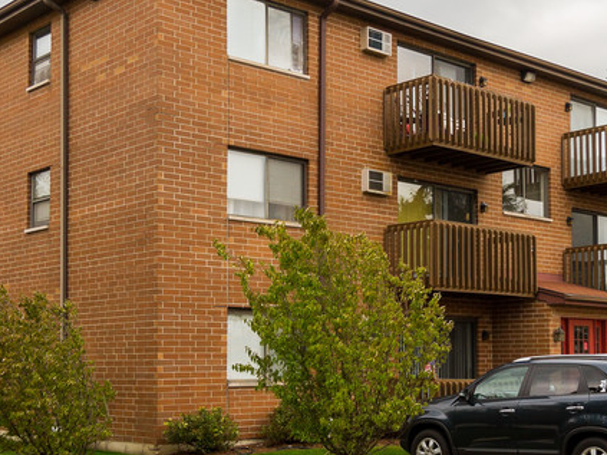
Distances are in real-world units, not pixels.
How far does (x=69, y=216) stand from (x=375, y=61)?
628 centimetres

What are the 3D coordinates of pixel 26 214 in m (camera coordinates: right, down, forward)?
(-5.04, -0.23, 19.20)

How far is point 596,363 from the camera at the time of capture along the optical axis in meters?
11.9

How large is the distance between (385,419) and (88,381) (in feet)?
11.4

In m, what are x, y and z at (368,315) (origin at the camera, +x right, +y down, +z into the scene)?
(0.70, 0.95, 11.17)

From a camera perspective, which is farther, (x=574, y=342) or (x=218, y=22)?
(x=574, y=342)

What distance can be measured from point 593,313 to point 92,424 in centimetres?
1288

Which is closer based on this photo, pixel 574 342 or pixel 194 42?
pixel 194 42

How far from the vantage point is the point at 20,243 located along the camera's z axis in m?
19.2

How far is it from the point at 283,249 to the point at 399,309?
148cm

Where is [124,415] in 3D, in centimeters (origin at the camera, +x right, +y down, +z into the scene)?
(-276, 290, 1608)

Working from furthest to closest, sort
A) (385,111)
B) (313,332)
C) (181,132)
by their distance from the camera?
1. (385,111)
2. (181,132)
3. (313,332)

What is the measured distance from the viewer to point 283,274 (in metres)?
11.2

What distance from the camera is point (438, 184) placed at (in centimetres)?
2032

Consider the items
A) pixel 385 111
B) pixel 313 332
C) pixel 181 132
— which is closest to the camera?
pixel 313 332

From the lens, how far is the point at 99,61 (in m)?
17.5

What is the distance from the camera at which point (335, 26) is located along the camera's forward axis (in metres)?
18.8

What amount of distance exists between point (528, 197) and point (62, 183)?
993 centimetres

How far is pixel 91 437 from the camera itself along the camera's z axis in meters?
11.8

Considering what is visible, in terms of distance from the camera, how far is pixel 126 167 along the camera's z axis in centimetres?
1660

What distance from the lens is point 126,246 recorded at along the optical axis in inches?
646

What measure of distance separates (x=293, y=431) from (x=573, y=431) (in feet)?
10.6

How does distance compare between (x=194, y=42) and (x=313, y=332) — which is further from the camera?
(x=194, y=42)
